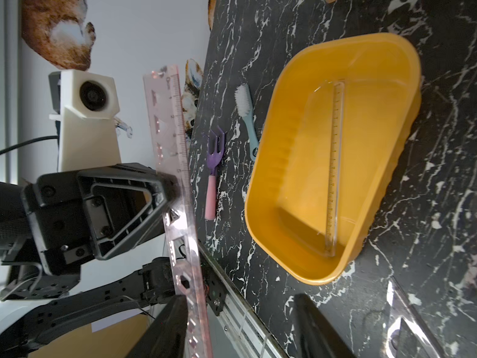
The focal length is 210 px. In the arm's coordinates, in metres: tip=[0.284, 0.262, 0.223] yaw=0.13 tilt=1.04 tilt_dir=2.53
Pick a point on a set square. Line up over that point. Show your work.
Set square: pixel (407, 325)
Going straight down, the gripper lands at: (394, 258)
Error right in the image ~ 0.005 m
Error up in the image ~ -0.061 m
Image right, in the arm's axes = (cos(yaw), sin(yaw)) = (cos(0.13), sin(0.13)) = (0.992, 0.130)
Image up, in the arm's axes = (-sin(yaw), cos(yaw)) = (-0.130, 0.992)
Move = error right * image right + error up * image up = 0.005 * (0.992, 0.130) + (-0.061) * (-0.130, 0.992) = (0.013, -0.060) m
Target = tip + move = (0.284, 0.262) + (0.013, -0.060) = (0.297, 0.202) m
Distance to move = sqrt(0.013**2 + (-0.060)**2) = 0.061 m
Lined up already (within 0.02 m)? 0.061 >= 0.02, so no
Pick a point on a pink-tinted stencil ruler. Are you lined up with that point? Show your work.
Pink-tinted stencil ruler: pixel (166, 112)
Going straight down, the gripper lands at: (394, 258)
Error right in the image ~ -0.051 m
Error up in the image ~ 0.102 m
Image right, in the arm's axes = (cos(yaw), sin(yaw)) = (cos(0.13), sin(0.13)) = (0.992, 0.130)
Image up, in the arm's axes = (-sin(yaw), cos(yaw)) = (-0.130, 0.992)
Move = error right * image right + error up * image up = -0.051 * (0.992, 0.130) + 0.102 * (-0.130, 0.992) = (-0.064, 0.095) m
Target = tip + move = (0.284, 0.262) + (-0.064, 0.095) = (0.220, 0.357) m
Distance to move = sqrt((-0.064)**2 + 0.095**2) = 0.115 m
Lined up (within 0.02 m)? 0.115 >= 0.02, so no
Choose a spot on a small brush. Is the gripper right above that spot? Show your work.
Small brush: pixel (246, 112)
Going straight down, the gripper lands at: (394, 258)
Error right in the image ~ -0.225 m
Error up in the image ~ 0.243 m
Image right, in the arm's axes = (cos(yaw), sin(yaw)) = (cos(0.13), sin(0.13)) = (0.992, 0.130)
Image up, in the arm's axes = (-sin(yaw), cos(yaw)) = (-0.130, 0.992)
Move = error right * image right + error up * image up = -0.225 * (0.992, 0.130) + 0.243 * (-0.130, 0.992) = (-0.255, 0.212) m
Target = tip + move = (0.284, 0.262) + (-0.255, 0.212) = (0.029, 0.474) m
Distance to move = sqrt((-0.255)**2 + 0.212**2) = 0.332 m
Lined up (within 0.02 m)? 0.332 >= 0.02, so no
